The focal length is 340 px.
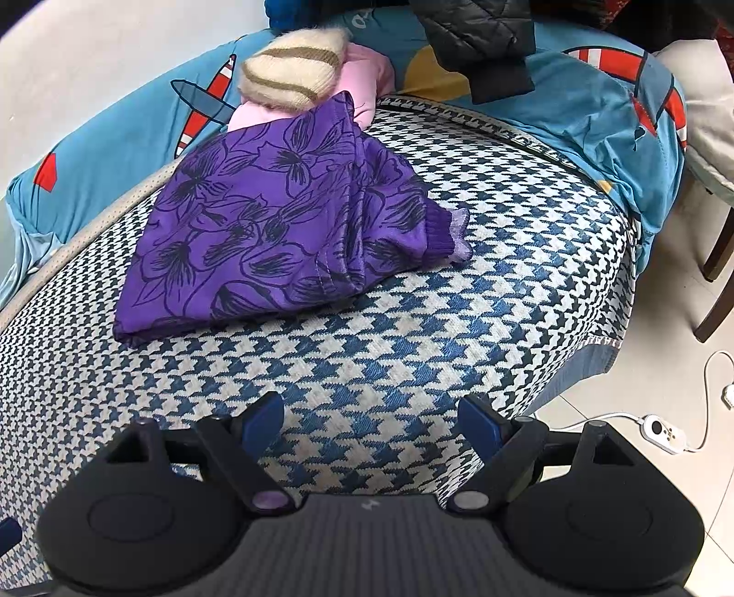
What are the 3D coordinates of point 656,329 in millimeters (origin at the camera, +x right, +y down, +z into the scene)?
(652, 26, 570)

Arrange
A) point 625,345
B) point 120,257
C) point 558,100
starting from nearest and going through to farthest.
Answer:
point 558,100 < point 120,257 < point 625,345

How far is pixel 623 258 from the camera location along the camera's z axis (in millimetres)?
321

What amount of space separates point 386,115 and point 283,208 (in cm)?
28.0

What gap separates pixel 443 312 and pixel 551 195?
178mm

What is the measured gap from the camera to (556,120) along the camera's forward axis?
0.955 ft

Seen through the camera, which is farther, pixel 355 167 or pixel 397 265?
pixel 355 167

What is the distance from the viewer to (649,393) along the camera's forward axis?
499 mm

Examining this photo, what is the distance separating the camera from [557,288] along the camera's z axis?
0.798 ft

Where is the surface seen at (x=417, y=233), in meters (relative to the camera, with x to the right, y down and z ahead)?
(0.031, -0.054, 0.214)

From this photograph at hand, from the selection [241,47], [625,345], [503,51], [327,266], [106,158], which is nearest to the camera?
[327,266]

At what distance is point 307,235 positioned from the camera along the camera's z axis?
21.8 cm

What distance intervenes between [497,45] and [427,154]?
14.9 cm

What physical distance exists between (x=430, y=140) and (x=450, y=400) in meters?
0.303

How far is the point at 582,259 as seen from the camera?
0.841ft

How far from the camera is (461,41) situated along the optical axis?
0.731 feet

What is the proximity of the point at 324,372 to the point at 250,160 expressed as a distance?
0.227 m

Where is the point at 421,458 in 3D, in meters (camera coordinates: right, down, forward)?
(0.033, 0.089, 0.201)

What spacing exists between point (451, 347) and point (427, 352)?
0.054 ft

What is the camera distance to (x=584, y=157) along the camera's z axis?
0.285 m

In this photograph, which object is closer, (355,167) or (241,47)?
(355,167)

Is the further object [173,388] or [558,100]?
[558,100]

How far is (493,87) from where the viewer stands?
26.0cm
